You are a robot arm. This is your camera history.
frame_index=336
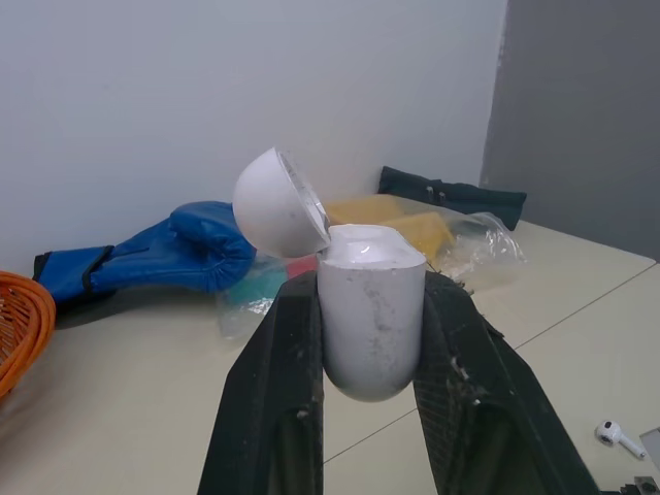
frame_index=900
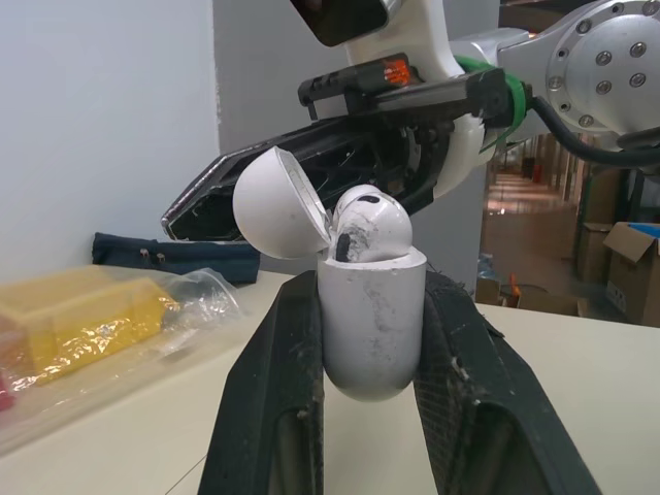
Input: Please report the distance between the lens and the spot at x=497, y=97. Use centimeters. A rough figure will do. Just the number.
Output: 14
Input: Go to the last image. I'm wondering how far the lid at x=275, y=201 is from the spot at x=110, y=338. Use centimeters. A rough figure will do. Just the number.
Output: 42
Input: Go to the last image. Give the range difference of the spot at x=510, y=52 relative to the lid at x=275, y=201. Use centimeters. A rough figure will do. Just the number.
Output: 13
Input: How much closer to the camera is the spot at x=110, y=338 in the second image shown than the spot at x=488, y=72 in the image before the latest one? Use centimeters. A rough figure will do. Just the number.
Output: 44
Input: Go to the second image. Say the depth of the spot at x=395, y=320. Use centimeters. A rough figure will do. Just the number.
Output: 7
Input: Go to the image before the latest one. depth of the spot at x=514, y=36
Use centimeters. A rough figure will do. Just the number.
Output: 83
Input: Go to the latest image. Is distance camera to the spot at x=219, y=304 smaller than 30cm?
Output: No.
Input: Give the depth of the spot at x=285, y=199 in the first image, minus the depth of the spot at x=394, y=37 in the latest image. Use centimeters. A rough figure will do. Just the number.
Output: -8
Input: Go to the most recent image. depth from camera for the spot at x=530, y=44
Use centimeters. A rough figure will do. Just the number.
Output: 20
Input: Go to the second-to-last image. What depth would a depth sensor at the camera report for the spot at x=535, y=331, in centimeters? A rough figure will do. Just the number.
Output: 43
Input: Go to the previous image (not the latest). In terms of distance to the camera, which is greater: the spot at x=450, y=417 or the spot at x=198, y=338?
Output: spot at x=198, y=338
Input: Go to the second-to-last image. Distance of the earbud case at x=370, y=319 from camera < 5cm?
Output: No.
